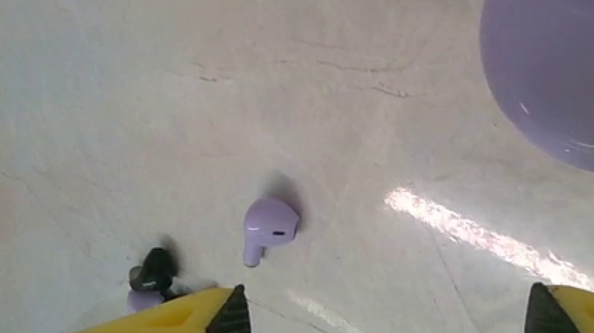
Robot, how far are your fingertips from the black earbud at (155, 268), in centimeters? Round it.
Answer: 16 centimeters
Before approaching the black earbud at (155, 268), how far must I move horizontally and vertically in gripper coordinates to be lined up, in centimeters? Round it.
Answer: left by 9 centimeters, then down by 8 centimeters
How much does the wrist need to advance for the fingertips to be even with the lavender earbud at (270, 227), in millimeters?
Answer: 71 millimeters
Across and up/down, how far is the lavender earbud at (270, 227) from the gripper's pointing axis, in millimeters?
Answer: left by 34 millimeters, then down by 39 millimeters
